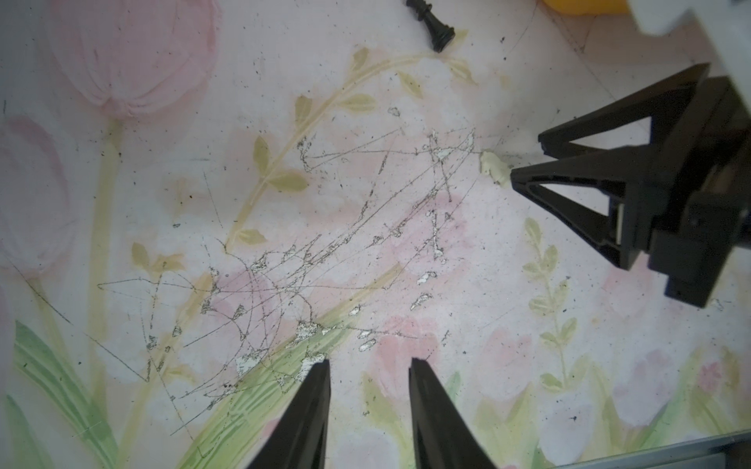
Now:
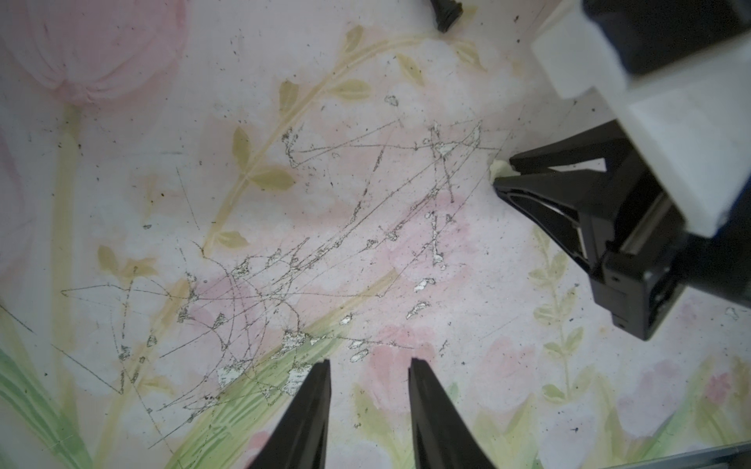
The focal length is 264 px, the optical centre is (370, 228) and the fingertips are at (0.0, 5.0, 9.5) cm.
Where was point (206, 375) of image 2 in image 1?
[226, 363]
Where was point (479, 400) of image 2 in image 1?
[481, 389]
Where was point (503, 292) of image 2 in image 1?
[499, 285]
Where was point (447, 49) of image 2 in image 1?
[442, 66]
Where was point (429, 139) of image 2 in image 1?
[428, 145]
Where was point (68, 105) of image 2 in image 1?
[112, 119]
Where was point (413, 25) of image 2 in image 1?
[411, 46]
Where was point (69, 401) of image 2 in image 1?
[99, 389]
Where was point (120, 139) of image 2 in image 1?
[155, 148]
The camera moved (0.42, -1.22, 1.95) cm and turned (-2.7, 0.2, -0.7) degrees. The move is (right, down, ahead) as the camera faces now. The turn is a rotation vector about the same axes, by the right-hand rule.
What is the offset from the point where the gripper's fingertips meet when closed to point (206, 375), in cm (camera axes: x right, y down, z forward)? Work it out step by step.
In image 1: (226, 363)
Lens distortion: small
Without the rotation = (226, 363) rotated by (2.7, -0.2, 0.7) degrees = (227, 346)
Shift in y = 346 - 375 = -29 px
Pixels from centre = 346 - 228 = 118 px
Depth = (focal length * move down - pixels from centre * move ahead) / shift = (264 * (-1.22) - 118 * 1.95) / (-29) = (-322.08 - 230.1) / (-29) = -552.18 / (-29) = 19.0 cm
Right of the camera ~ -11.8 cm
Down from the camera ~ 9.9 cm
From the fingertips = (right, down, depth) - fingertips = (-11.8, 9.9, 19.0) - (0.0, 5.0, 9.5) = (-11.8, 4.9, 9.5) cm
Between the fingers? no
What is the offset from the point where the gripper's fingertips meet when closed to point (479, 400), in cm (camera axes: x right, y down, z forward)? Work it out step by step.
In image 1: (481, 389)
Lens distortion: small
Without the rotation = (481, 389) rotated by (2.7, -0.2, 0.7) degrees = (475, 373)
Shift in y = 373 - 400 = -27 px
Pixels from centre = 373 - 228 = 145 px
Depth = (focal length * move down - pixels from centre * move ahead) / shift = (264 * (-1.22) - 145 * 1.95) / (-27) = (-322.08 - 282.75) / (-27) = -604.83 / (-27) = 22.4 cm
Right of the camera ~ 9.3 cm
Down from the camera ~ 13.7 cm
From the fingertips = (right, down, depth) - fingertips = (9.3, 13.7, 22.4) - (0.0, 5.0, 9.5) = (9.3, 8.7, 12.9) cm
Between the fingers? no
